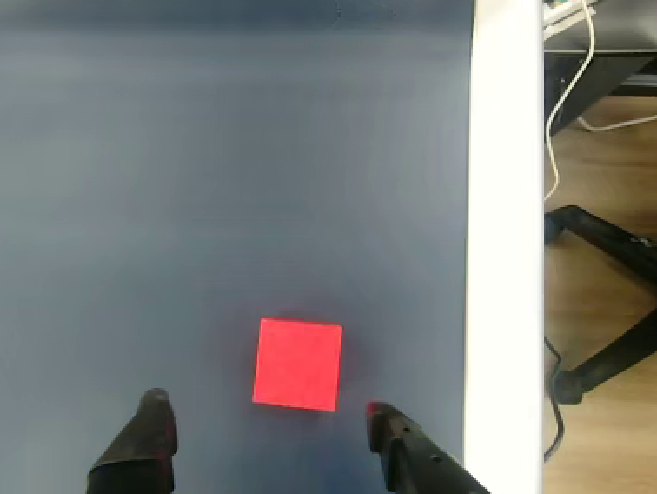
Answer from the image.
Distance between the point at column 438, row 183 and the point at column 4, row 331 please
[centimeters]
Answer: 25.0 centimeters
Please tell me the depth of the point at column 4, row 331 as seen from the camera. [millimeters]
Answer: 221 millimeters
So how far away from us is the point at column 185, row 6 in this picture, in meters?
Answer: 0.242 meters
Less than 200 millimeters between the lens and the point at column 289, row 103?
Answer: no
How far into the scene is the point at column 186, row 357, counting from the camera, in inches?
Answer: 8.6 inches
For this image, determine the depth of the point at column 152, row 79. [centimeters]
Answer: 24.2 centimeters
